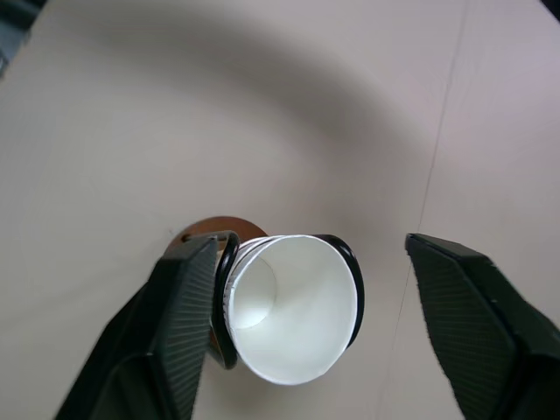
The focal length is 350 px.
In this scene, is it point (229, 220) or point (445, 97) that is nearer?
point (229, 220)

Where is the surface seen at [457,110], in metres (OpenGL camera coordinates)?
(0.235, 0.129, -0.445)

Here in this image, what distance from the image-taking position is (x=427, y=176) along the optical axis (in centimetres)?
40.9

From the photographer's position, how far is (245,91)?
0.305 m

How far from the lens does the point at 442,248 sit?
0.083 m

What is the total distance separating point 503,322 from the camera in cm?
6.1

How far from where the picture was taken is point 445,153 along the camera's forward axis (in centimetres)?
42.8

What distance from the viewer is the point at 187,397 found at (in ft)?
0.234

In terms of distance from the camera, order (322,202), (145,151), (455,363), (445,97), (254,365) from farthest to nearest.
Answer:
1. (445,97)
2. (322,202)
3. (145,151)
4. (254,365)
5. (455,363)

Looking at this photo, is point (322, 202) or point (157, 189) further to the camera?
point (322, 202)

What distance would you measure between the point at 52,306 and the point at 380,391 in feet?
0.969

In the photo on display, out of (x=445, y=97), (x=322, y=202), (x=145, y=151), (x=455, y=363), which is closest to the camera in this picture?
(x=455, y=363)

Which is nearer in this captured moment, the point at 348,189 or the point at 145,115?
the point at 145,115

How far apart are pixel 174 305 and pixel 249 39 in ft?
0.983

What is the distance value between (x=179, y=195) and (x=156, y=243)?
4.2 cm

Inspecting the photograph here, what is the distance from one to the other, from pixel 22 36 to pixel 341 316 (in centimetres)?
28.1

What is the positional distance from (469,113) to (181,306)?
19.63 inches

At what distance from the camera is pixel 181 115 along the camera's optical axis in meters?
0.278

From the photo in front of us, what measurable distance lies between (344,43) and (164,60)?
7.56 inches

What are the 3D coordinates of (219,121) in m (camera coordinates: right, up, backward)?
(-0.048, 0.075, -0.292)

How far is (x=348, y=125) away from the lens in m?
0.357

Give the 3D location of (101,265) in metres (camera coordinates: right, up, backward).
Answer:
(-0.125, -0.040, -0.245)

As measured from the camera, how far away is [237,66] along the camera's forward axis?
0.303m
